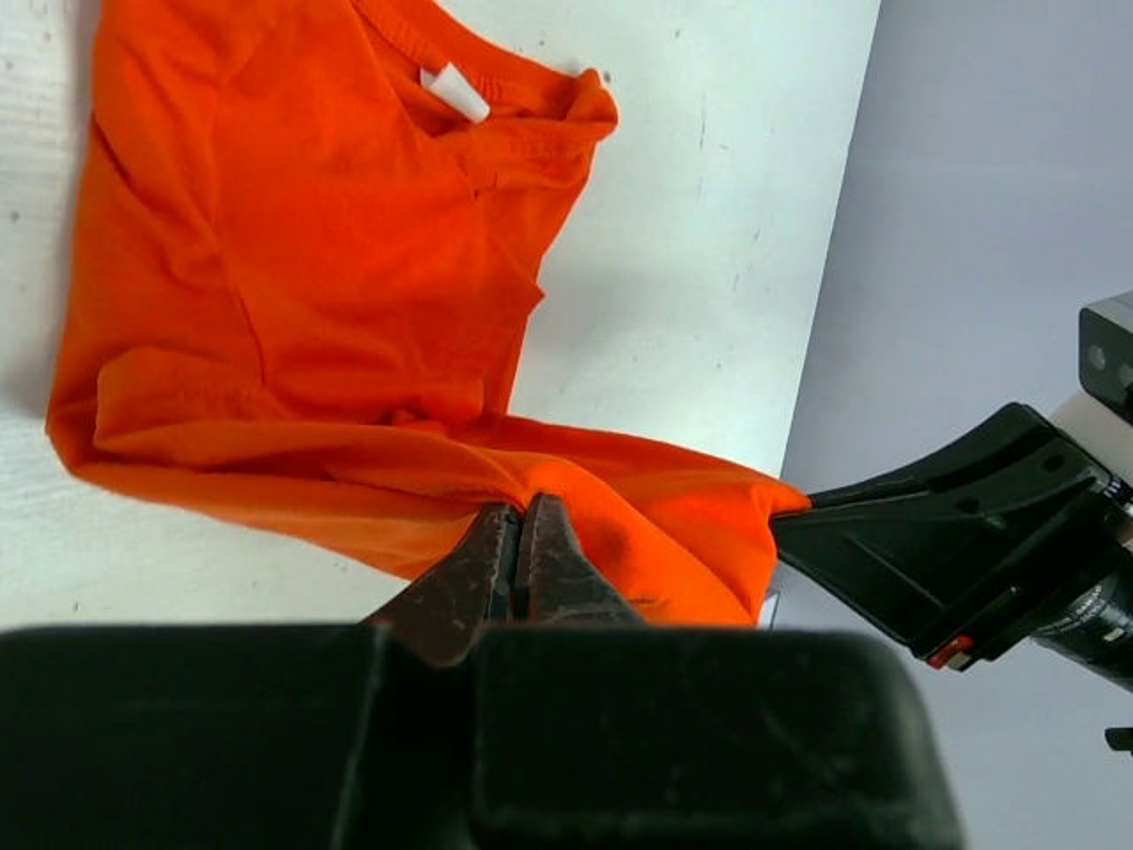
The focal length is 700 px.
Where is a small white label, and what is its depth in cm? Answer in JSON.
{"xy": [457, 91], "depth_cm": 30.5}
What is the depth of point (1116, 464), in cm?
26.1
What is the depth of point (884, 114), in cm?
69.1
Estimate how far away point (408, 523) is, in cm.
16.3
